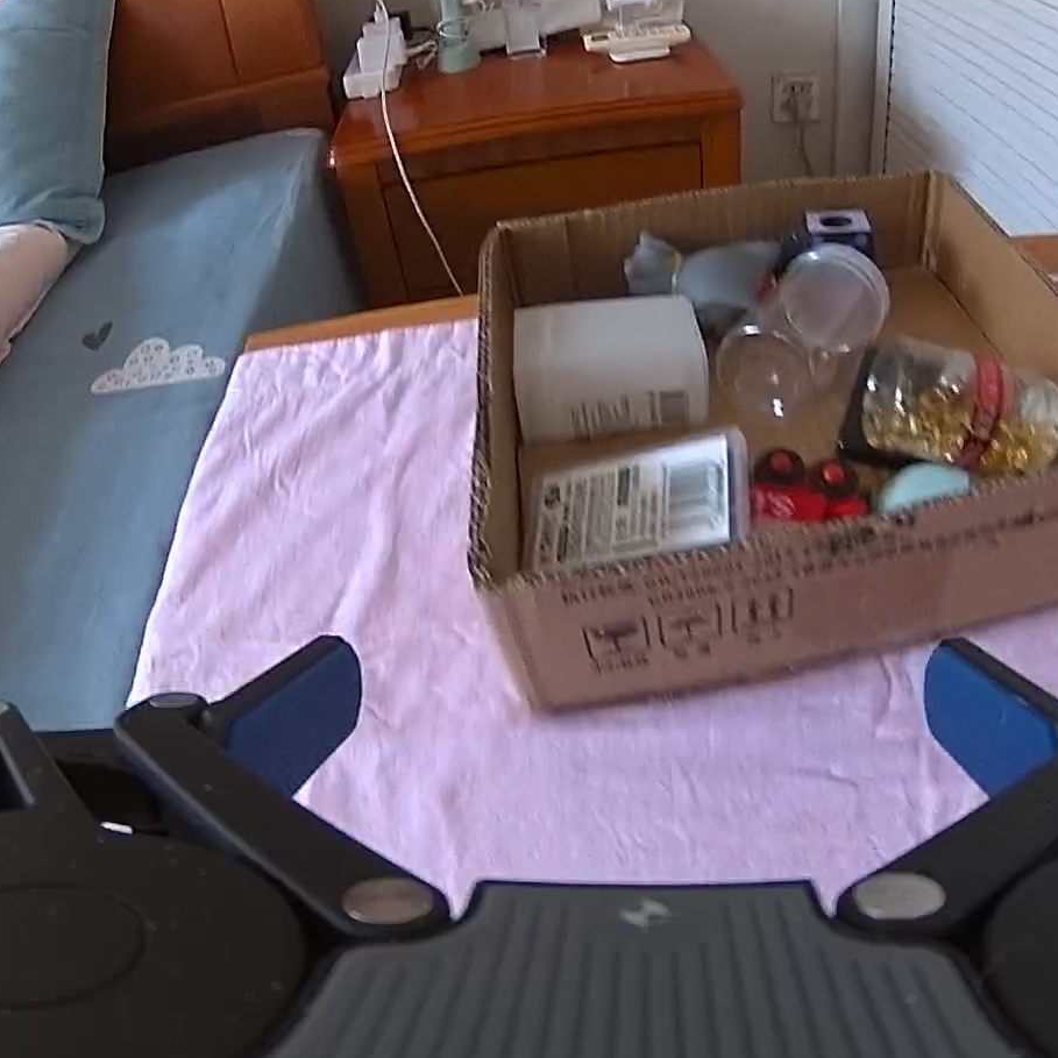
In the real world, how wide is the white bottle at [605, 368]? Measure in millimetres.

83 mm

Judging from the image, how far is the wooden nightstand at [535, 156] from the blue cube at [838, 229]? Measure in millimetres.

611 mm

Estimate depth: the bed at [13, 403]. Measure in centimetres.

62.9 cm

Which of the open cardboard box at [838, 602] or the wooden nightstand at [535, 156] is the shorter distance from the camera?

The open cardboard box

